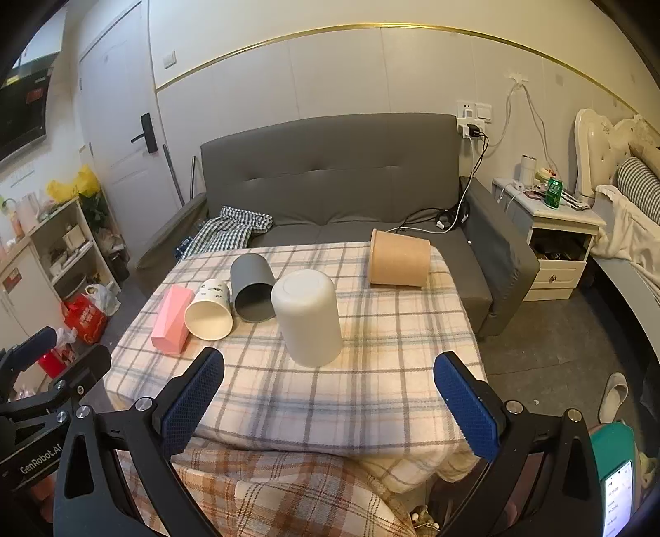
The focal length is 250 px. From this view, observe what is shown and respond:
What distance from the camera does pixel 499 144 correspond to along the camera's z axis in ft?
2.794

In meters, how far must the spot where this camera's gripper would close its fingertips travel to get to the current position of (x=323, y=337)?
0.142

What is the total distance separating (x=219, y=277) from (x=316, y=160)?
695 mm

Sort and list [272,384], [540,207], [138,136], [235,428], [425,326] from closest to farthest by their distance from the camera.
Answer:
1. [235,428]
2. [272,384]
3. [425,326]
4. [540,207]
5. [138,136]

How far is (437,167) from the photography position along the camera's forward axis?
87.3 centimetres

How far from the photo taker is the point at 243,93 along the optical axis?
894mm

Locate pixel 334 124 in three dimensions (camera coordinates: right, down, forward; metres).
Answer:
(0.017, -0.605, 0.869)

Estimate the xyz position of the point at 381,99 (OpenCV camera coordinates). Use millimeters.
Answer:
(216, -744, 852)

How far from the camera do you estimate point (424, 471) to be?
20.4cm

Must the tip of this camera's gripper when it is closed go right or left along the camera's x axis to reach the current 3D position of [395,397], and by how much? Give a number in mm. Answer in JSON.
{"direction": "right", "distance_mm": 70}

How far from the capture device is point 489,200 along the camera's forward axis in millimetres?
757

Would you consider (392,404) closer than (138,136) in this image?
Yes

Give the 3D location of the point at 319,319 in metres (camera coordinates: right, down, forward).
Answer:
(-0.010, 0.042, 0.253)

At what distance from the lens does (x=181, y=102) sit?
920 millimetres

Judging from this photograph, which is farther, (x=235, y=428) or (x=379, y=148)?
(x=379, y=148)

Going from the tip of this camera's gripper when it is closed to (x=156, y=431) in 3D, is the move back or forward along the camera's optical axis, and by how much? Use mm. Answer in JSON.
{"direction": "back", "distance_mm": 76}

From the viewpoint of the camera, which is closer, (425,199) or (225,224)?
(425,199)

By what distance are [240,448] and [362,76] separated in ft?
3.927

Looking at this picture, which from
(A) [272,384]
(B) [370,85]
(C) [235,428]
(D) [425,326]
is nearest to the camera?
(C) [235,428]

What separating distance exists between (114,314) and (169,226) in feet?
3.074

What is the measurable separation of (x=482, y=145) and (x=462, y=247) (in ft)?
1.725

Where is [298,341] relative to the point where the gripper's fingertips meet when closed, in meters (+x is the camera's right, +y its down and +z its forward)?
(-0.035, 0.032, 0.139)

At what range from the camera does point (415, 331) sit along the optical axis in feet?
1.047

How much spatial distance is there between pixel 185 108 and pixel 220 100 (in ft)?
0.739

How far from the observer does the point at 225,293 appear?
364 millimetres

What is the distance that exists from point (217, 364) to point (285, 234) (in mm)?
964

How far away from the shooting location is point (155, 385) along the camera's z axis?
0.908 ft
